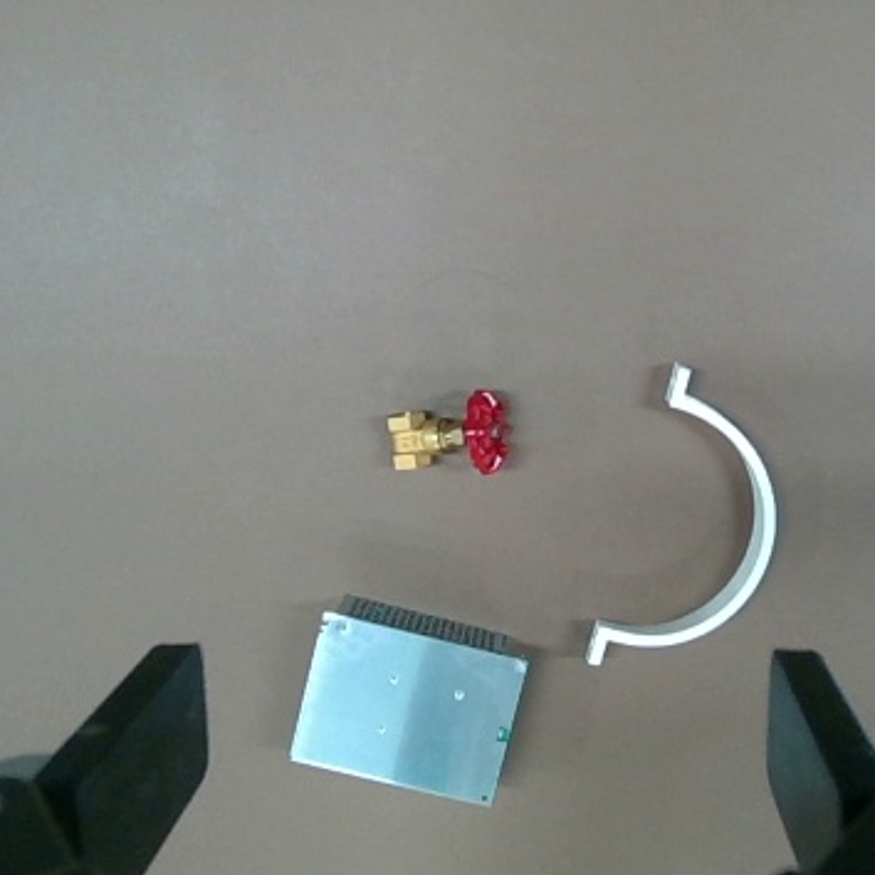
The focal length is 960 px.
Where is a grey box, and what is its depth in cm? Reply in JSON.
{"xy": [409, 700], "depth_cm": 59.2}
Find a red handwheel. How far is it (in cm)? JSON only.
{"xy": [485, 414], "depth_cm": 58.2}
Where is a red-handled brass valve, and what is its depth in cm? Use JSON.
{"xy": [421, 438], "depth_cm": 59.6}
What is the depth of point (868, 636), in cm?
63.4
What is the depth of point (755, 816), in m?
0.639
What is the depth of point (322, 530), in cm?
62.4
